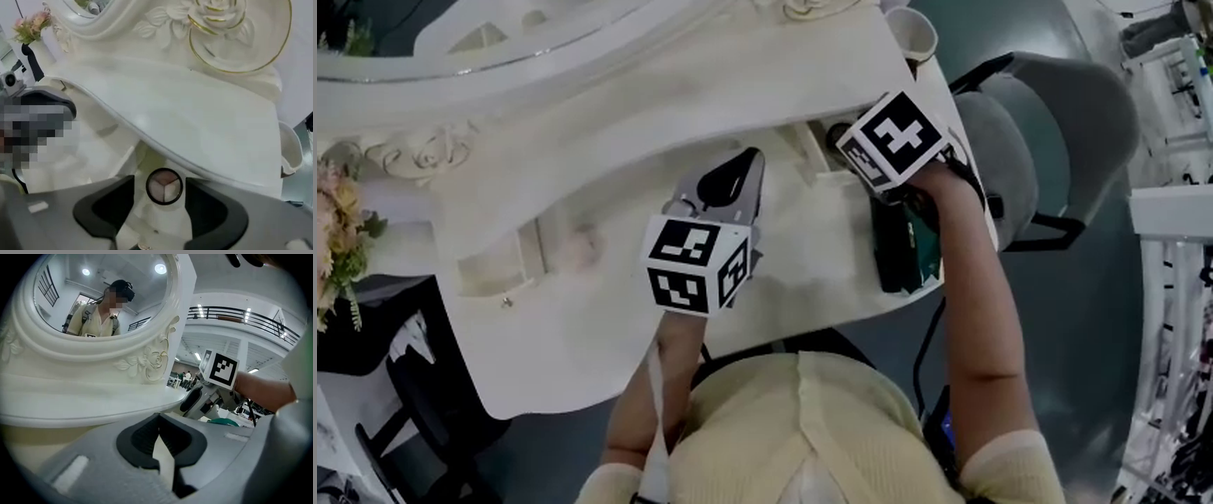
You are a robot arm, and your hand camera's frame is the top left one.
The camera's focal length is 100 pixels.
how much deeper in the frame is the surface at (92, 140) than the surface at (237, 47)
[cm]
~11.7 cm
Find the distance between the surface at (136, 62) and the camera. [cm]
~18.7 cm
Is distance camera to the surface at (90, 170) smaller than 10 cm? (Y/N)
N
